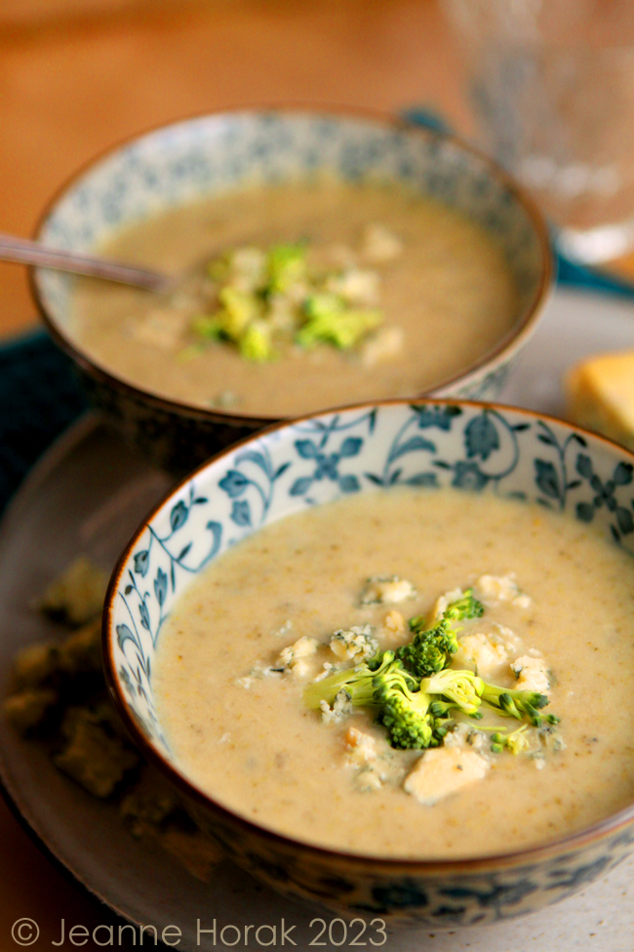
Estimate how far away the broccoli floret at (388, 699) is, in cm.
46.0
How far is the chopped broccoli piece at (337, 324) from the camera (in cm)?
57.5
